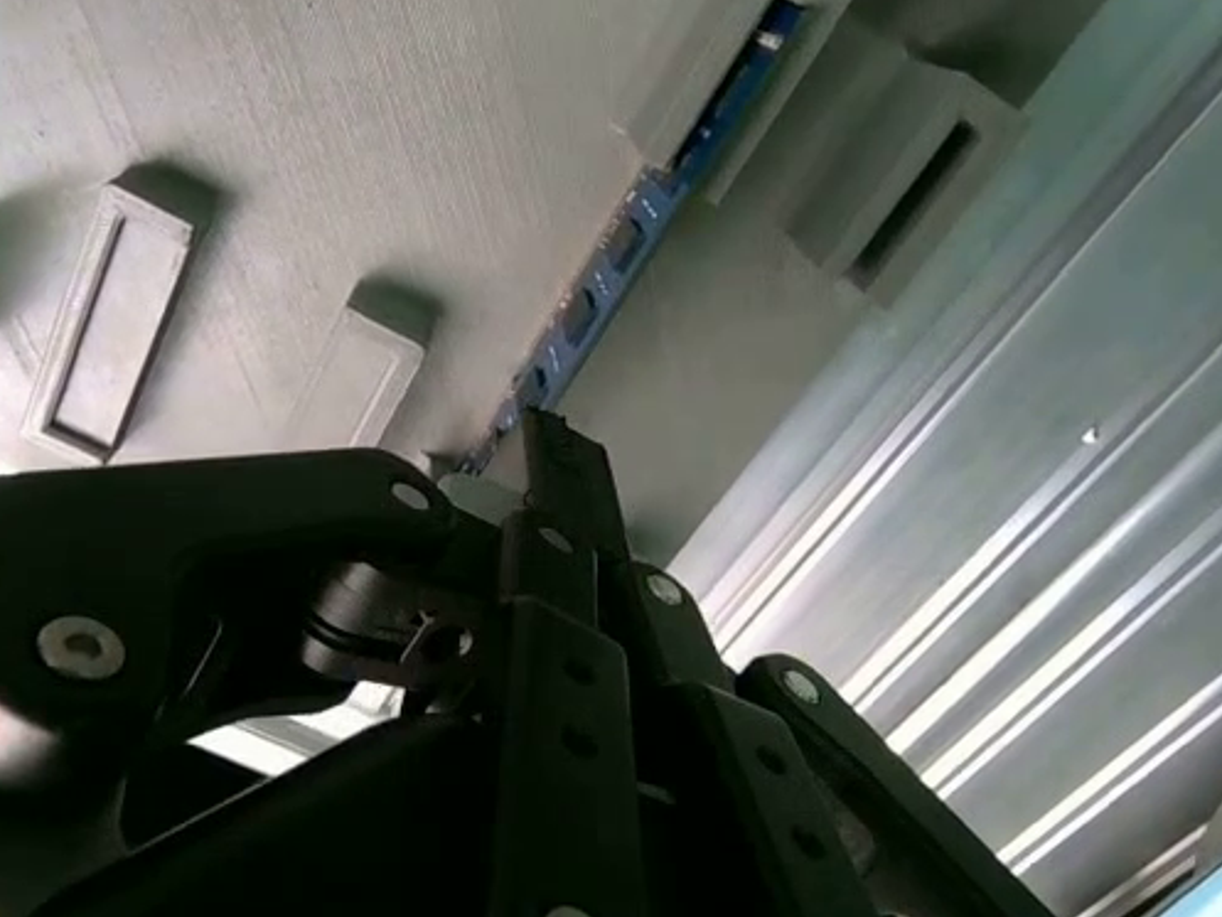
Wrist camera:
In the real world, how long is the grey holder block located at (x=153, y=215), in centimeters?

6 centimeters

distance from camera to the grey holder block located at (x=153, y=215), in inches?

7 inches

